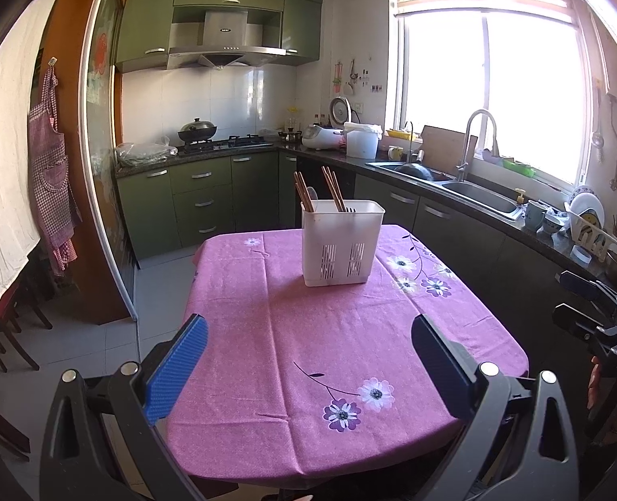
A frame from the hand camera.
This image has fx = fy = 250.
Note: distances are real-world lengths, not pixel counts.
[request] The spot at (157, 312) is how far from the spot at (345, 39)?
[reply] 2.54 m
[request] For this image, is the camera closer to the spot at (292, 219) or not, when compared with the spot at (462, 311)?
[reply] No
[request] How much distance separates the camera from the spot at (432, 293)?
[reply] 0.47 m
[request] depth check: the spot at (157, 312) beyond the spot at (345, 39)?
[reply] No
[request] What is the depth value of the spot at (512, 187)?
[reply] 0.97 m
[request] i need the depth for the spot at (382, 164)
[reply] 1.31 m
[request] How far apart, point to point, are the spot at (512, 187) and the spot at (432, 293)?
[reply] 1.07 m
